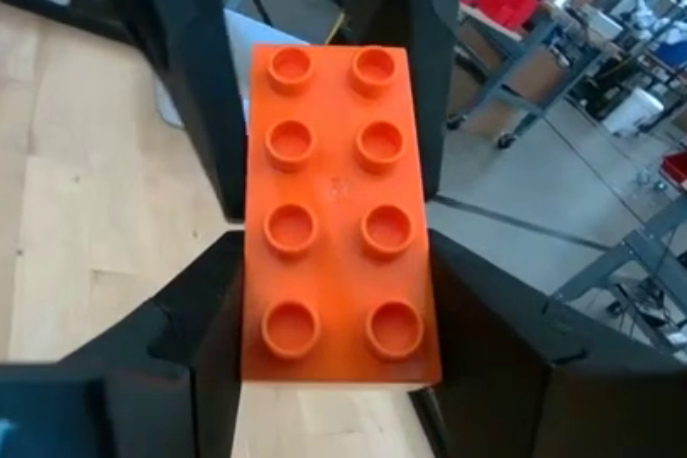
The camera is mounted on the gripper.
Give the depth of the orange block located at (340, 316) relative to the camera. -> 0.088 meters
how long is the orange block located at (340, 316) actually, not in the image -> 0.063 meters
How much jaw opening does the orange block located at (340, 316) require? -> 0.031 meters
